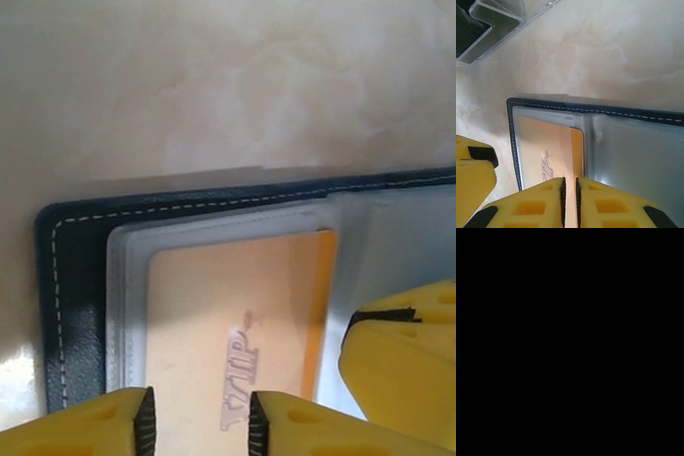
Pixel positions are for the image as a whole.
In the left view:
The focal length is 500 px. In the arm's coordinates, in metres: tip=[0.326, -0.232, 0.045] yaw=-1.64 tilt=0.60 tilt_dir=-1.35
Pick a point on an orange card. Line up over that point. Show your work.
Orange card: at (234, 304)
Where the gripper would land: (151, 363)
Error right in the picture ≈ 0.022 m
Error up in the picture ≈ 0.010 m
Picture right, in the arm's axes = (cos(yaw), sin(yaw)) = (cos(-1.64), sin(-1.64)) = (-0.069, -0.998)
Picture up, in the arm's axes = (-sin(yaw), cos(yaw)) = (0.998, -0.069)
Move = error right × picture right + error up × picture up = 0.022 × (-0.069, -0.998) + 0.010 × (0.998, -0.069) = (0.008, -0.023) m
Target = tip + move = (0.326, -0.232) + (0.008, -0.023) = (0.334, -0.255) m
Length of the move = √(0.008² + (-0.023)²) = 0.024 m
Lined up before the move (within 0.02 m)? 0.024 ≥ 0.02, so no
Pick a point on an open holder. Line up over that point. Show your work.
Open holder: at (72, 304)
Where the gripper would land: (151, 363)
Error right in the picture ≈ -0.015 m
Error up in the picture ≈ 0.016 m
Picture right, in the arm's axes = (cos(yaw), sin(yaw)) = (cos(-1.64), sin(-1.64)) = (-0.069, -0.998)
Picture up, in the arm's axes = (-sin(yaw), cos(yaw)) = (0.998, -0.069)
Move = error right × picture right + error up × picture up = -0.015 × (-0.069, -0.998) + 0.016 × (0.998, -0.069) = (0.017, 0.014) m
Target = tip + move = (0.326, -0.232) + (0.017, 0.014) = (0.343, -0.218) m
Length of the move = √(0.017² + 0.014²) = 0.022 m
Lined up before the move (within 0.02 m)? 0.022 ≥ 0.02, so no
